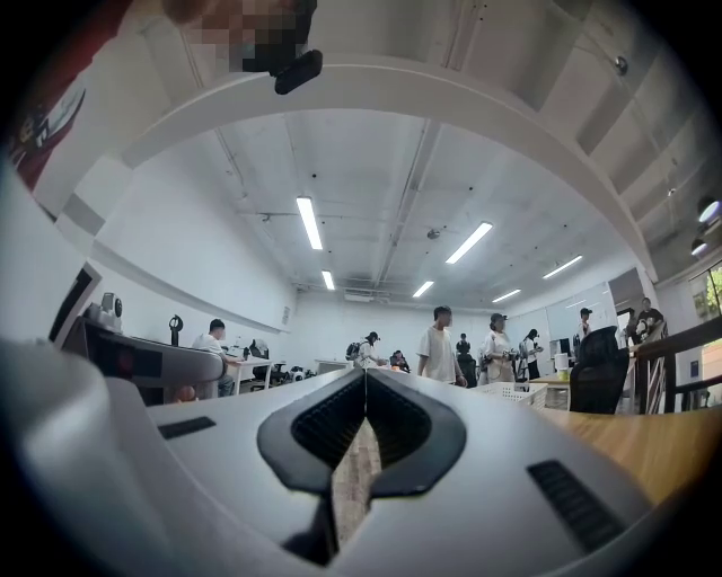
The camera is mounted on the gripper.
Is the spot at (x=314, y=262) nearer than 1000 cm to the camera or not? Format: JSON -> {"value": true}
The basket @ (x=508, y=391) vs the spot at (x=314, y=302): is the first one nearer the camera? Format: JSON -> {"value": true}
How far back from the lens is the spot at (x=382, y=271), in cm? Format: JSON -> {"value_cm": 490.7}
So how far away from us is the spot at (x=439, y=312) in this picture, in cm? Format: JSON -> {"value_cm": 187.9}
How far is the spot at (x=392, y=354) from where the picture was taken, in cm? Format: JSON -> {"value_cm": 545.6}
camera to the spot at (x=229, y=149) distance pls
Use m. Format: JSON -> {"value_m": 1.591}
